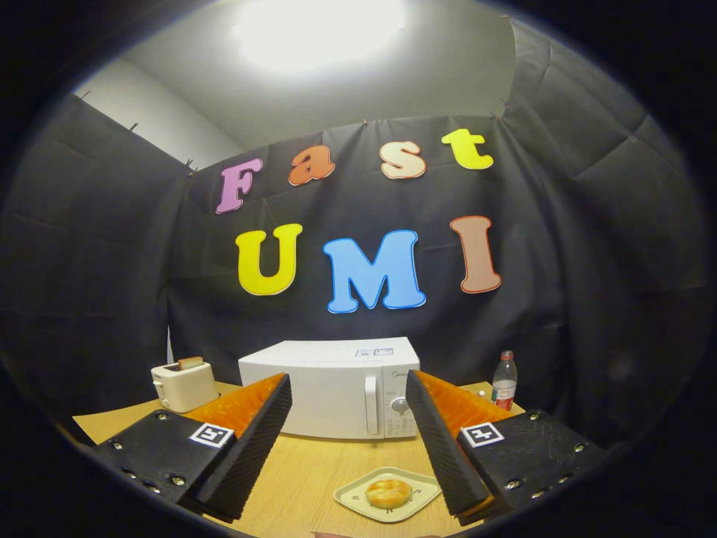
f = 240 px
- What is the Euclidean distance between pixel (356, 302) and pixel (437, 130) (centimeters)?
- Best guess: 96.6 cm.
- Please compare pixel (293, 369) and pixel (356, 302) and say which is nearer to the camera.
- Pixel (293, 369) sits closer.
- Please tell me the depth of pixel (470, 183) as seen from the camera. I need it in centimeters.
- I'd estimate 82.6 cm.
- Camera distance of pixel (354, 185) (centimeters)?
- Close to 93.3 cm.
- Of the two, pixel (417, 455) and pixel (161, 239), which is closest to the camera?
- The closer one is pixel (417, 455).
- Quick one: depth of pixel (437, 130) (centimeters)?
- 93.4 cm or so.
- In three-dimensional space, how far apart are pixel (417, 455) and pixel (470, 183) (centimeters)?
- It's about 99.2 cm.
